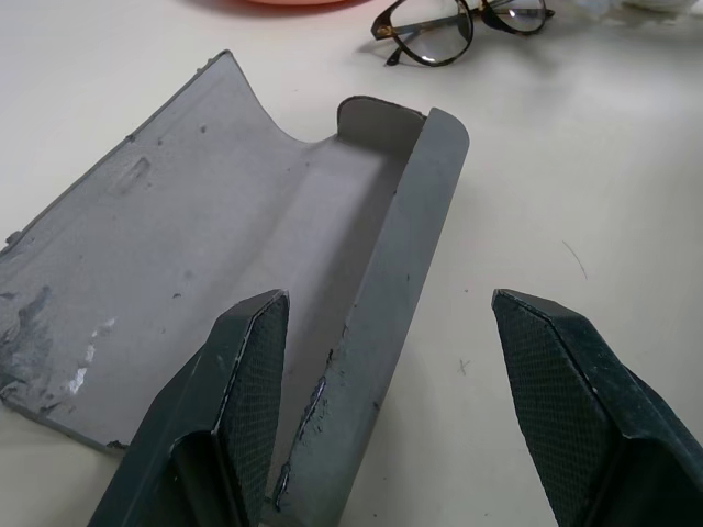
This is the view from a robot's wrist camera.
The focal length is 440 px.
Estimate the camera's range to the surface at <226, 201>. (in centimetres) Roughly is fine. It's roughly 17 cm from the lens.
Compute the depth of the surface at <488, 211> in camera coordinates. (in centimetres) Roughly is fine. The surface at <488, 211> sits about 17 cm away.
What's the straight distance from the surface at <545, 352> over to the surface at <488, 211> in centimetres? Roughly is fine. It's about 10 cm.
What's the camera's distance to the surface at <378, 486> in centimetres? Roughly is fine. Depth: 11 cm.
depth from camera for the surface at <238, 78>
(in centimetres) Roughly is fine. I'd say 18 cm.
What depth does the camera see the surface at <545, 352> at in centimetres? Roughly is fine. It's 8 cm away.
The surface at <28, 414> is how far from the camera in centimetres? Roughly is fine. That's 12 cm.
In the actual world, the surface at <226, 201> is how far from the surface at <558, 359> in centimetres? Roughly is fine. Just about 14 cm.
